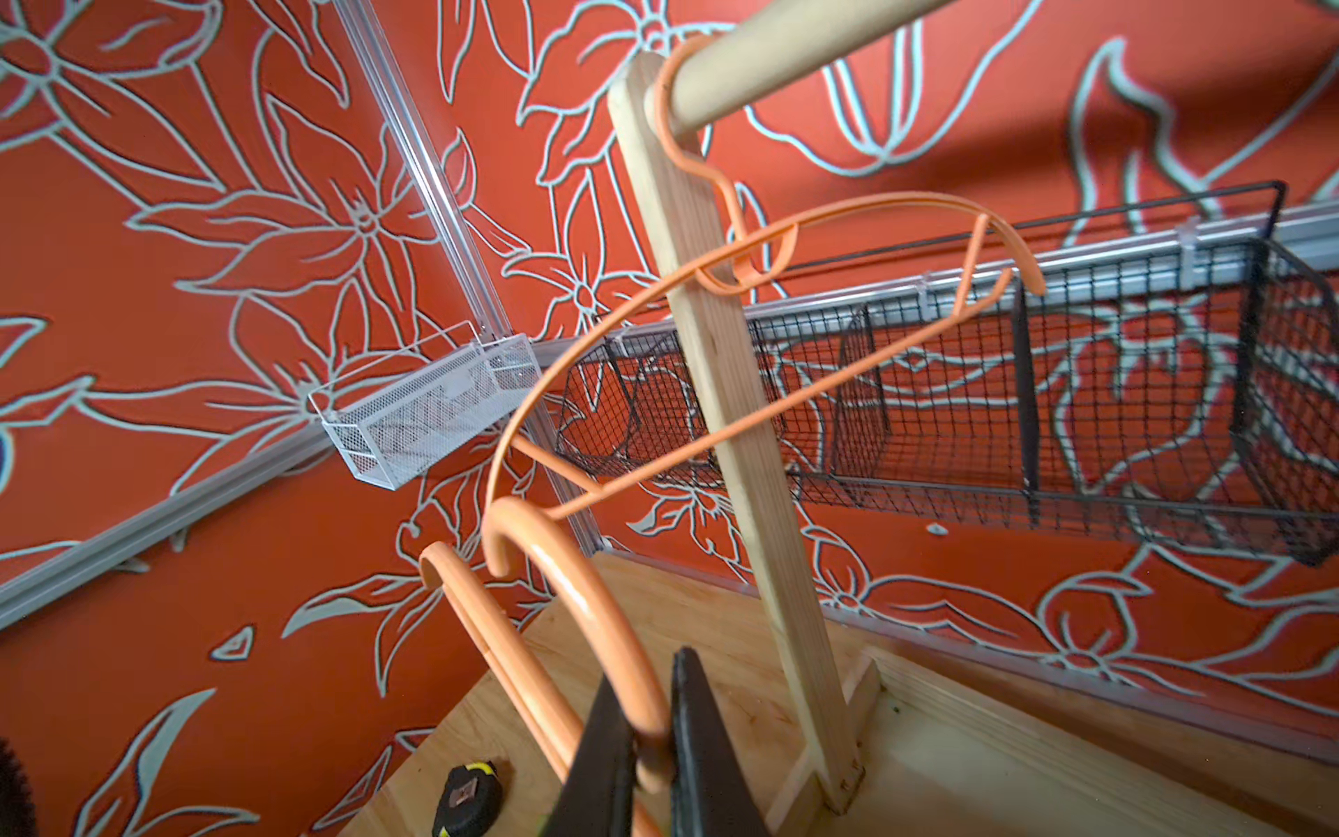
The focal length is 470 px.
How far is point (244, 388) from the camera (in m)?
0.575
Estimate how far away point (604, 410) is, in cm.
76.4
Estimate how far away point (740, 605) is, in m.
0.691
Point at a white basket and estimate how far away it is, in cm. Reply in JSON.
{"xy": [392, 434], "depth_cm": 55.3}
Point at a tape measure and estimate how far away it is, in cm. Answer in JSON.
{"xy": [471, 797], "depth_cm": 54.4}
